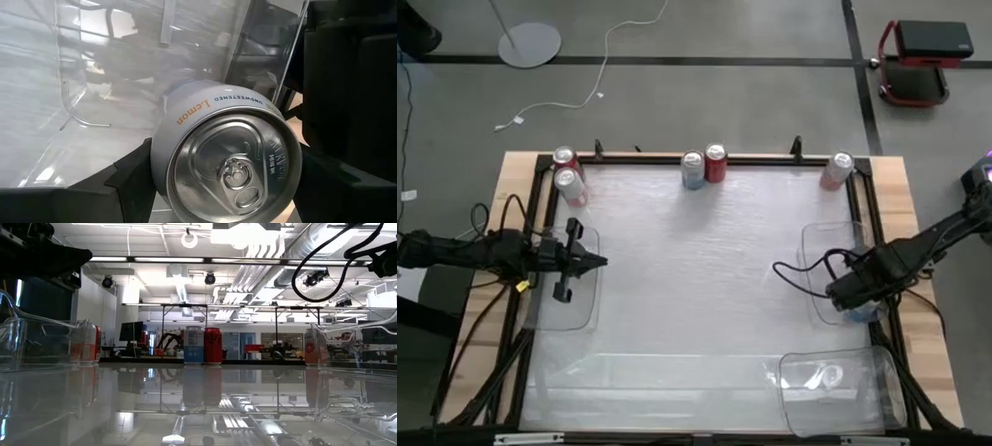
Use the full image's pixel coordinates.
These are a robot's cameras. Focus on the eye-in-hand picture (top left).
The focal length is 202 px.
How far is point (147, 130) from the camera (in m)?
0.228
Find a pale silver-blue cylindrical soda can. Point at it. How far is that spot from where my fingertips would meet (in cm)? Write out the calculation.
Where the fingertips would meet: pixel (222, 146), depth ~ 10.9 cm
Pale silver-blue cylindrical soda can: pixel (223, 155), depth ~ 8.1 cm
Forward = object depth - fingertip depth = 8.1 - 10.9 = -2.8 cm
Right of the fingertips ~ -0.2 cm
Down from the fingertips ~ -0.1 cm
Total distance = sqrt(forward**2 + right**2 + down**2) = sqrt((-2.8)**2 + (-0.2)**2 + (-0.1)**2) = 2.8 cm
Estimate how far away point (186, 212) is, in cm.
8.3
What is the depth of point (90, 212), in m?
0.047
